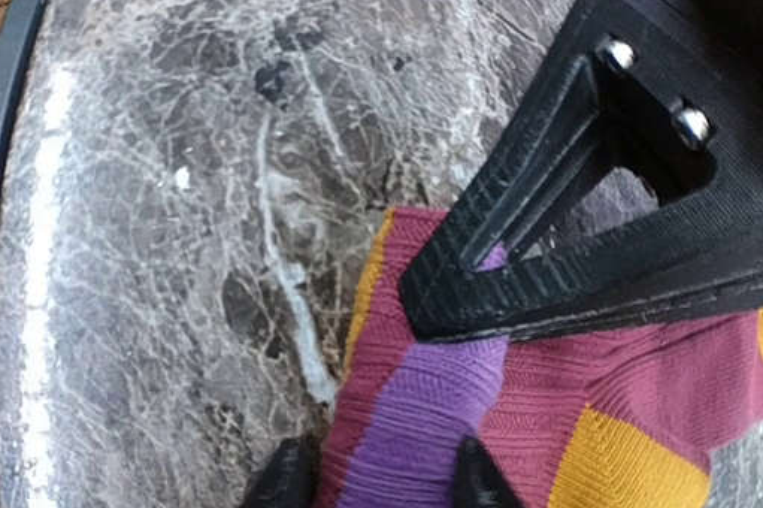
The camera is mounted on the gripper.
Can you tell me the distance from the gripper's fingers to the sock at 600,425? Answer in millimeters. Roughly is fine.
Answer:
Roughly 61 millimeters.
